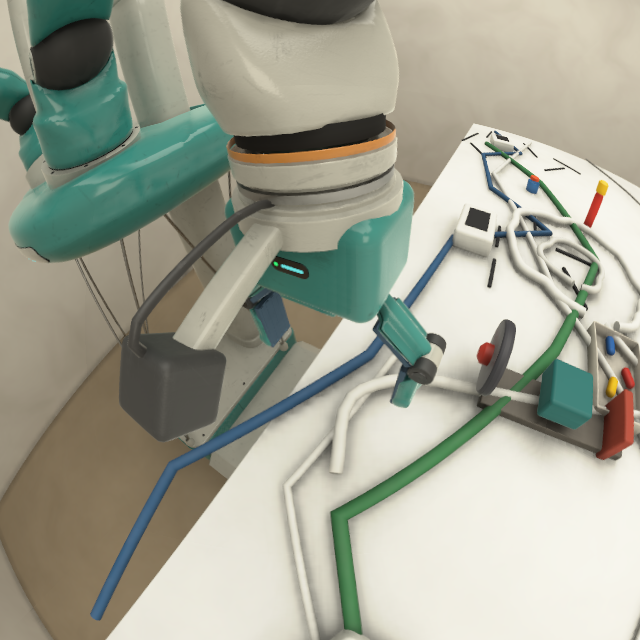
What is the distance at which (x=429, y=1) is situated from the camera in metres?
1.01

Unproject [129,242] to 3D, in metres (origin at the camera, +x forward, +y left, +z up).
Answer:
(1.230, 0.935, 0.380)

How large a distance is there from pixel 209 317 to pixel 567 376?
284mm

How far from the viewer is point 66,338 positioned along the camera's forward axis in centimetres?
106.1

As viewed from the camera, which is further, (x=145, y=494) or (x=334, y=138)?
(x=145, y=494)

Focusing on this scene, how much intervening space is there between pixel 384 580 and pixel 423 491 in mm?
83

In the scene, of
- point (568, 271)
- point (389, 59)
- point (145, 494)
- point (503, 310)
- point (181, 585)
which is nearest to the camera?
point (389, 59)

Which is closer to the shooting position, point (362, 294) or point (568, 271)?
point (362, 294)

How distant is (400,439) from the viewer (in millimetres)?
245

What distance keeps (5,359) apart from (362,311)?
154.5 cm

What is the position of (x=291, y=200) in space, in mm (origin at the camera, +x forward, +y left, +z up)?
(88, 9, 37)

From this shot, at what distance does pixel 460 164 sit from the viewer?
0.63 meters

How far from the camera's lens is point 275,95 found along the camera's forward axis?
0.202ft

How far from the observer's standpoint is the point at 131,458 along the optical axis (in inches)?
37.10

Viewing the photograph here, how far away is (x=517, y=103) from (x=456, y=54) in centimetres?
50.3

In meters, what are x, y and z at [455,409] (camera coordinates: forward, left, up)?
(0.255, -0.128, -0.085)

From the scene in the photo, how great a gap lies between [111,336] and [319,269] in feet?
5.31

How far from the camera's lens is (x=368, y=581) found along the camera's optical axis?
167mm

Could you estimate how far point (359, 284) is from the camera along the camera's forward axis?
106 millimetres

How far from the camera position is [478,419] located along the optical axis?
232mm

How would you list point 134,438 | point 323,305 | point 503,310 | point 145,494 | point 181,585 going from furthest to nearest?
point 134,438
point 145,494
point 503,310
point 181,585
point 323,305

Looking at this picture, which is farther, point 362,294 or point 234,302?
point 362,294

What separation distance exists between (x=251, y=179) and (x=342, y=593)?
0.850 feet
